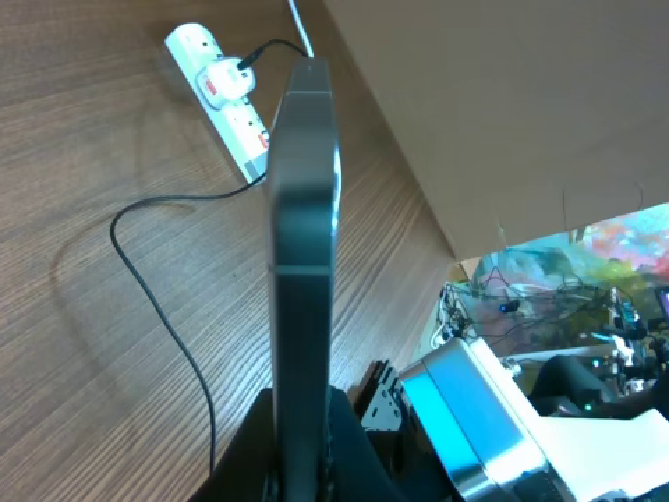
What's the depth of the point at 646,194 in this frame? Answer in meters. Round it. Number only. 0.77
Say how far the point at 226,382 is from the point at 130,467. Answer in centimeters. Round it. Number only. 12
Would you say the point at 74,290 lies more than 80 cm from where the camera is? No
